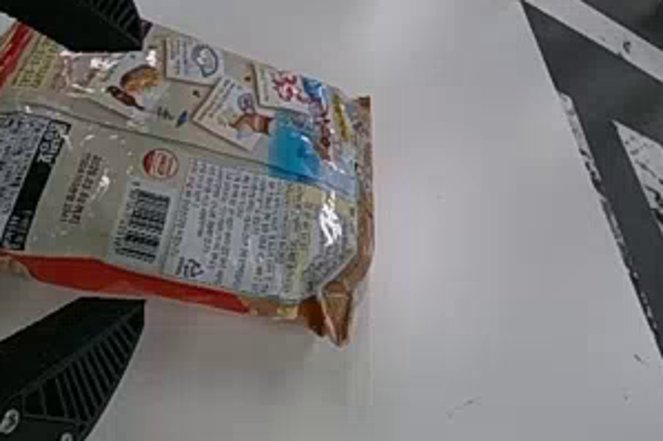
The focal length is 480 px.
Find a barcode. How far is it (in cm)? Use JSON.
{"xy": [140, 227], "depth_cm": 19.5}
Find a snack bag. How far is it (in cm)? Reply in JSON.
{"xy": [154, 169], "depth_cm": 21.2}
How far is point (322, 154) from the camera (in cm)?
25.5
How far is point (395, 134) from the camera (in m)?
0.391
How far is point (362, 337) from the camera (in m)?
0.272
